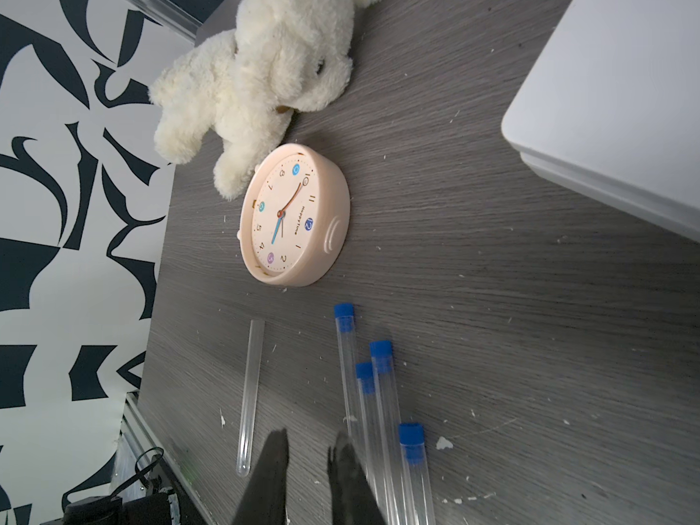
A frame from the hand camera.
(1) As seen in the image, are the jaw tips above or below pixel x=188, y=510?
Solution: above
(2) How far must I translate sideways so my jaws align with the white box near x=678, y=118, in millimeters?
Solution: right 117
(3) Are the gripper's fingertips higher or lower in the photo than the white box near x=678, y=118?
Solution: lower
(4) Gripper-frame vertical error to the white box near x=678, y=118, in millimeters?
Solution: up 79
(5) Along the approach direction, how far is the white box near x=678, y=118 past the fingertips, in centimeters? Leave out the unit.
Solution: 5
